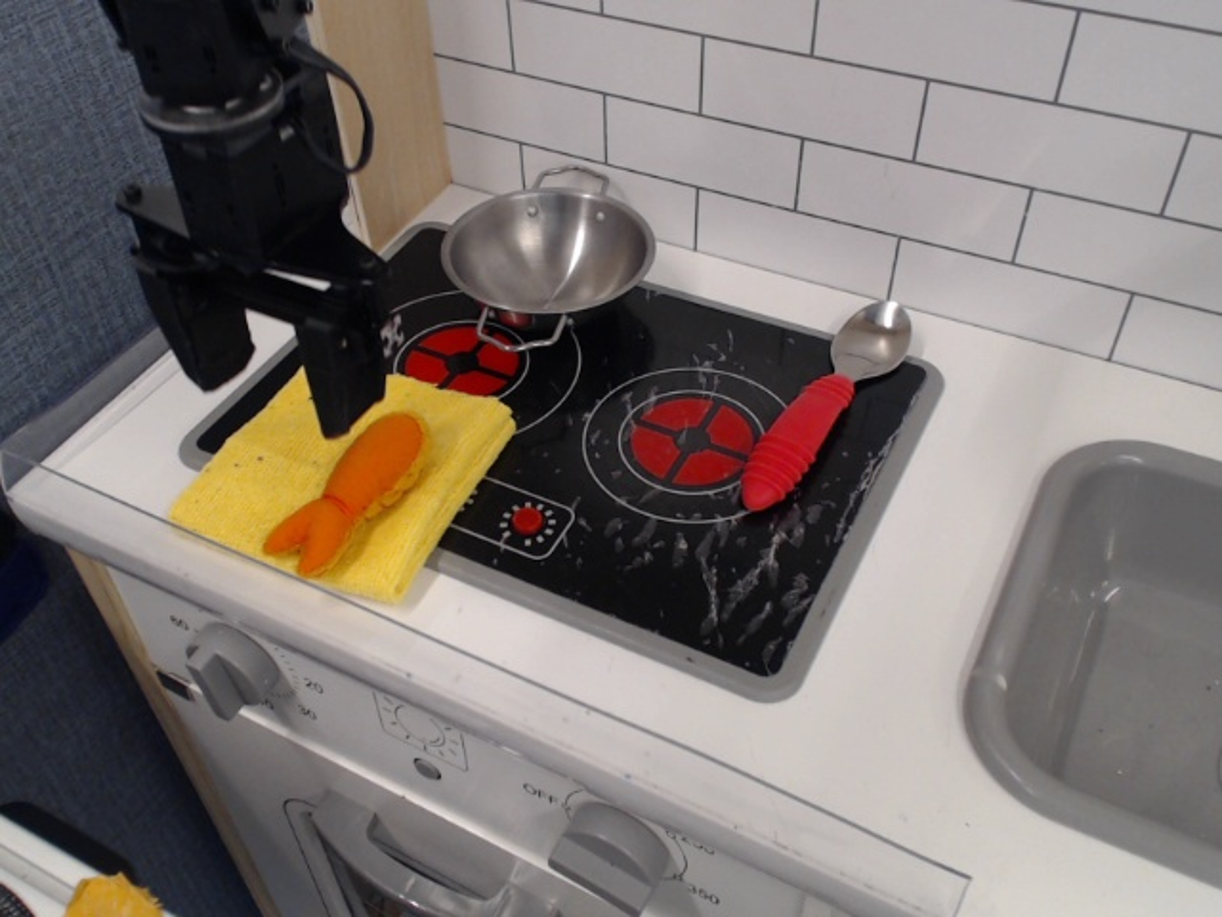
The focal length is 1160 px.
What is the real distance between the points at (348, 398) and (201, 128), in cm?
9.1
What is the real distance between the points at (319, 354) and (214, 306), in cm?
6.5
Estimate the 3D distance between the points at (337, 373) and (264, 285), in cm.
3.9
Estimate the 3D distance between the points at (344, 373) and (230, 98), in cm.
8.5
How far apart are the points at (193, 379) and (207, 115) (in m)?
0.113
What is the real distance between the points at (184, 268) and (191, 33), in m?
0.091
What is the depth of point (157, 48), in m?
0.304
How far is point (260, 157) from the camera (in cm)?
32.9
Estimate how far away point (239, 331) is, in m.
0.404
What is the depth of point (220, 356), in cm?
39.9
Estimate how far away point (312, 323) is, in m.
0.343
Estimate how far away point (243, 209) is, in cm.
33.1
